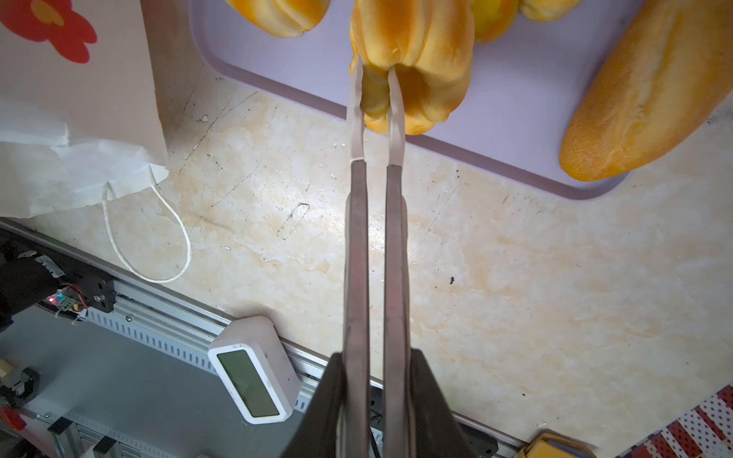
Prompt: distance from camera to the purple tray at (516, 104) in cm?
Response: 20.6 cm

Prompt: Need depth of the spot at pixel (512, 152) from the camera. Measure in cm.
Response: 22.1 cm

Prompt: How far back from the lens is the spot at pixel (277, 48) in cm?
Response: 22.2 cm

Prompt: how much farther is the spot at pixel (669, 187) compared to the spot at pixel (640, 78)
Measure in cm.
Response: 5.9 cm

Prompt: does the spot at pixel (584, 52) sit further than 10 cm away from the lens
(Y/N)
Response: Y

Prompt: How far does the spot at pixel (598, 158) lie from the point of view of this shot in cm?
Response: 18.2 cm

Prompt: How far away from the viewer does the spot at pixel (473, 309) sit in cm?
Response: 29.2 cm

